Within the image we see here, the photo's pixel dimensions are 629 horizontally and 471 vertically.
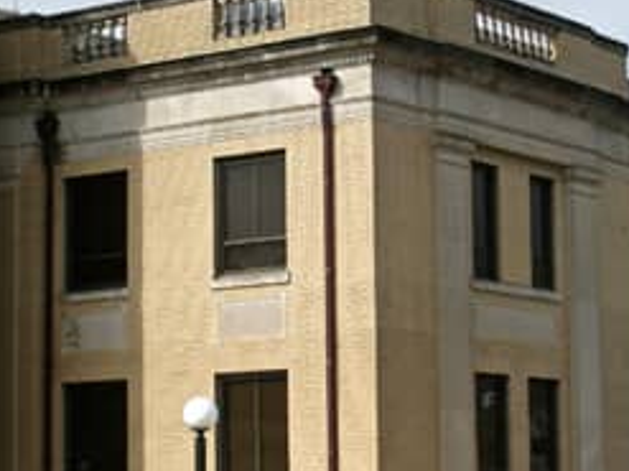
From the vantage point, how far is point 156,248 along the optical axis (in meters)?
34.0

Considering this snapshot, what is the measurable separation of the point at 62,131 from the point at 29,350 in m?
3.73

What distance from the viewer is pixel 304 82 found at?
3248cm

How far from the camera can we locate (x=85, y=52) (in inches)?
1393

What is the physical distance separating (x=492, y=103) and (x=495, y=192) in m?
1.47

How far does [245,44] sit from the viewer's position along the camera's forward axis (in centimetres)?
3323

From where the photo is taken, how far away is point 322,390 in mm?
31674

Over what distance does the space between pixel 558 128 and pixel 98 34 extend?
797cm

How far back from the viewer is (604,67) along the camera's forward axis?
3745cm

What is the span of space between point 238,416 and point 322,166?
4.16m

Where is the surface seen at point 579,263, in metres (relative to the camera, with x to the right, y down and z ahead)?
(4.54, 0.48, 35.86)

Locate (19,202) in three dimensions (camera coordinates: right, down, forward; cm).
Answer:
(-504, -57, 3586)

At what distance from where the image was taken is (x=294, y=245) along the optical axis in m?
32.2

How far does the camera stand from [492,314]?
33848 millimetres

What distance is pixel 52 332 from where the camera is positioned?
3526cm

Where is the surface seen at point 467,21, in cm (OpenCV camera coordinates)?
(247, -346, 3381)

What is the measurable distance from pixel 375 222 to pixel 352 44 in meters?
2.77

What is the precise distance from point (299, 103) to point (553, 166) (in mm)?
5373
